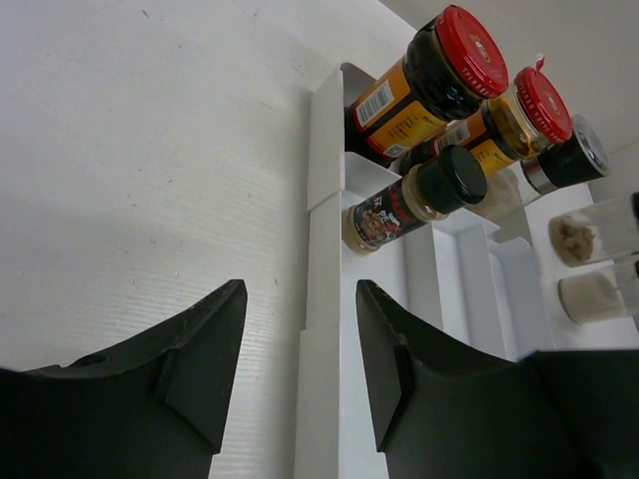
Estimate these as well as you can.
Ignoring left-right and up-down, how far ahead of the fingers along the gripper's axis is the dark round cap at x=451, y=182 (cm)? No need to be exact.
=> about 9 centimeters
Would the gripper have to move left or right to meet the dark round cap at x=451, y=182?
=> right
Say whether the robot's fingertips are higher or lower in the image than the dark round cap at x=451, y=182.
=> lower
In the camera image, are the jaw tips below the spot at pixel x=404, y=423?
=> no
